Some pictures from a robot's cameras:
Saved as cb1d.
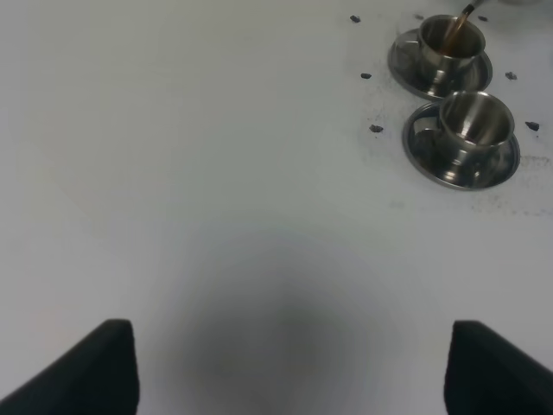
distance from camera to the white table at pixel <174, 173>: 40 cm.
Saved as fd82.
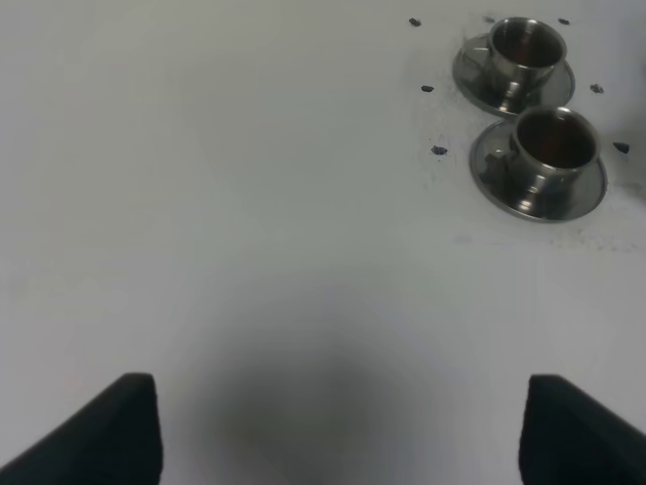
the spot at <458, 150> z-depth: 44 cm.
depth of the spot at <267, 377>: 34 cm.
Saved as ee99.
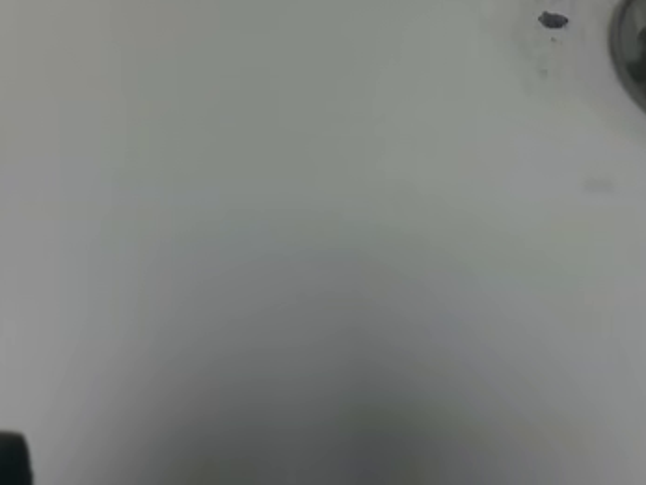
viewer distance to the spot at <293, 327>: 37 cm.
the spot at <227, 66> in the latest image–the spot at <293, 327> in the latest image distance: 11 cm.
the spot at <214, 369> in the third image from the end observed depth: 33 cm.
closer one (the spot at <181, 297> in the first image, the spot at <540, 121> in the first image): The spot at <181, 297> in the first image.
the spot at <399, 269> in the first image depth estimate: 37 cm.
